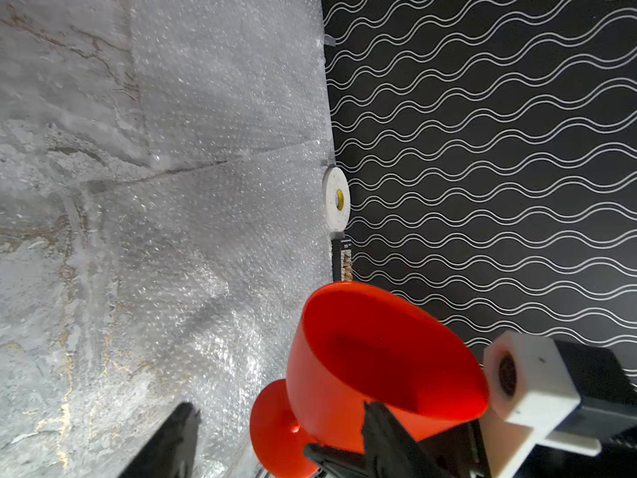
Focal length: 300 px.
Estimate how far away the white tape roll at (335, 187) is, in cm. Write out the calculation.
Actual span ≈ 12.2 cm
Edge pixels: (332, 167), (340, 231)
Apparent span = √((340 − 332)² + (231 − 167)²) = 64 px
Distance from the camera = focal length × actual span / apparent span = 300 × 12.2 / 64 = 57.2 cm
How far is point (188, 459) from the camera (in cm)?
8.9
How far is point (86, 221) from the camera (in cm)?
23.2
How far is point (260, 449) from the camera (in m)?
0.23
